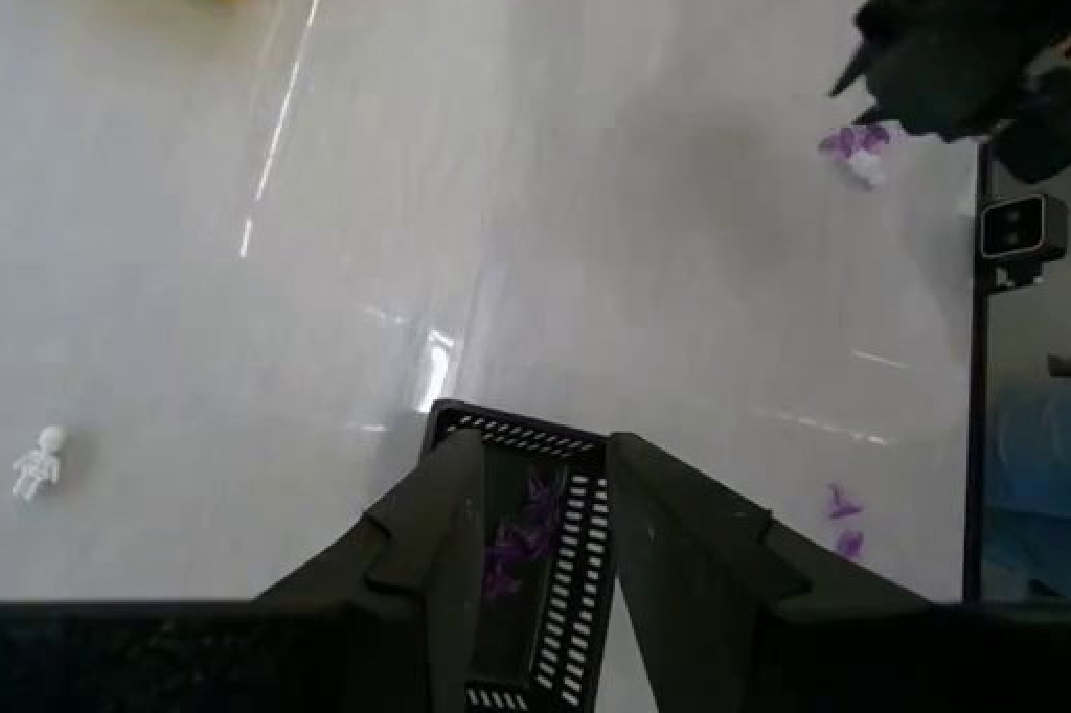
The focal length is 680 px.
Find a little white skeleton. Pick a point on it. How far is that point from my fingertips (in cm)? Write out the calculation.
Where the fingertips would meet: at (550, 462), depth ≈ 11.0 cm
Little white skeleton: at (36, 465), depth ≈ 31.8 cm
Ahead = object depth − fingertip depth = 31.8 − 11.0 = 20.8 cm
Right of the fingertips ≈ -22.4 cm
Down from the fingertips ≈ 3.8 cm
Distance = √(ahead² + right² + down²) = √(20.8² + (-22.4)² + 3.8²) = 30.8 cm
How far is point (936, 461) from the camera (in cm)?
48.9
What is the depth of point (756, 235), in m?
0.466
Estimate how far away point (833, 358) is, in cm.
47.3
